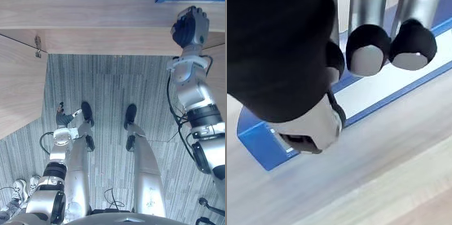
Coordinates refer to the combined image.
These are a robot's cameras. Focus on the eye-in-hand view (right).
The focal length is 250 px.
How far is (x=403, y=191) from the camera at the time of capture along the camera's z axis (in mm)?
143

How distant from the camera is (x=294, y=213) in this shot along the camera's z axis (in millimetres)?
134

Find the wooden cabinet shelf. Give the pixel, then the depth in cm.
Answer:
[315,212], 12.9 cm

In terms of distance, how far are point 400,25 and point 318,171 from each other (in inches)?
3.93

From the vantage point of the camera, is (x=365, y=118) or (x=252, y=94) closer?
(x=252, y=94)

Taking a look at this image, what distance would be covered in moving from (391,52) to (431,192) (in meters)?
0.459

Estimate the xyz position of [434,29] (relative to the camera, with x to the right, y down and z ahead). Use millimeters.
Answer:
(67, -59, 176)

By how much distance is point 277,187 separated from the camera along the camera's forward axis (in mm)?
161

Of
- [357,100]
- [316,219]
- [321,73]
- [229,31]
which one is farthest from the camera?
[357,100]

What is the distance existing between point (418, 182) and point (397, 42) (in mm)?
79

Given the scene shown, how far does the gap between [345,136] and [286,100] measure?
11.2cm

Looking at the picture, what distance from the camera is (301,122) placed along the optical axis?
8.5 cm

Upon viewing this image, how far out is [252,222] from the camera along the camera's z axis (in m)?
0.141

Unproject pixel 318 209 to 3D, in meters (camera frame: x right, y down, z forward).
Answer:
(-0.011, 0.050, 0.130)

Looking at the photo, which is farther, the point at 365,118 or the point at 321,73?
the point at 365,118

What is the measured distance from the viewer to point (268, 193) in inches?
6.26

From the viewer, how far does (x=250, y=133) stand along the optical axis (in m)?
0.164

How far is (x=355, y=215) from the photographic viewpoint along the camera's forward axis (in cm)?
13.9
